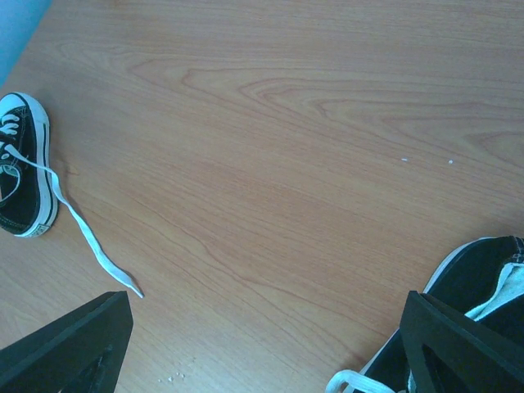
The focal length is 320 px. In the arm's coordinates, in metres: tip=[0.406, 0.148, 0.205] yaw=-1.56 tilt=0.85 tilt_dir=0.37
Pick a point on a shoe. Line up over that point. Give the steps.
Shoe: pixel (479, 278)
Where the gripper would land: (351, 308)
Offset right in the picture ≈ 0.087 m
Offset up in the picture ≈ 0.018 m
Picture right, in the arm's axes = (cos(yaw), sin(yaw)) = (cos(-1.56), sin(-1.56)) = (0.011, -1.000)
Picture up, in the arm's axes = (-sin(yaw), cos(yaw)) = (1.000, 0.011)
Move = offset right × picture right + offset up × picture up = 0.087 × (0.011, -1.000) + 0.018 × (1.000, 0.011) = (0.019, -0.087) m
Target = tip + move = (0.406, 0.148) + (0.019, -0.087) = (0.425, 0.061) m
Distance to move = √(0.019² + (-0.087)²) = 0.089 m
Already lined up (within 0.02 m)? 0.089 ≥ 0.02, so no
